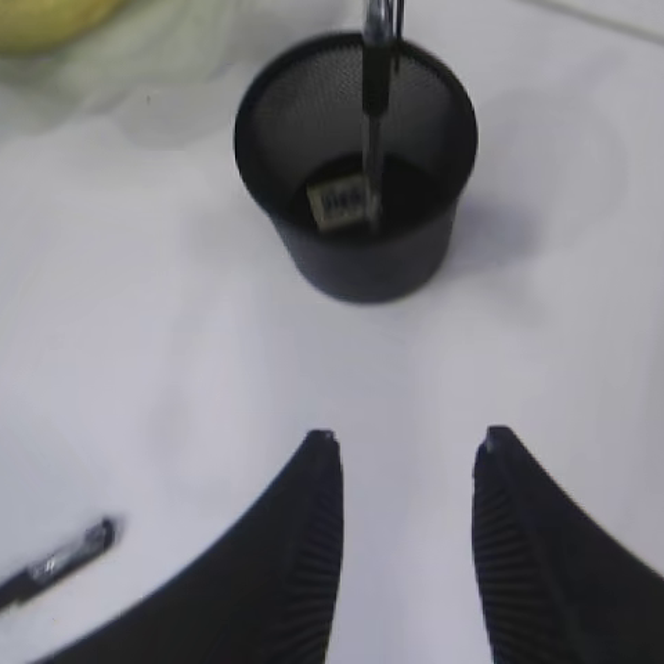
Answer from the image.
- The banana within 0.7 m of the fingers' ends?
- yep
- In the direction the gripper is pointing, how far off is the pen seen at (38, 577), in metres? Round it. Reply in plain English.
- 0.12 m or so.
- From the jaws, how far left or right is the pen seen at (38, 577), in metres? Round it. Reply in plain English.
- Roughly 0.15 m left.
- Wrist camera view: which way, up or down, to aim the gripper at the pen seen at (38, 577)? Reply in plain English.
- Down in the wrist-cam view.
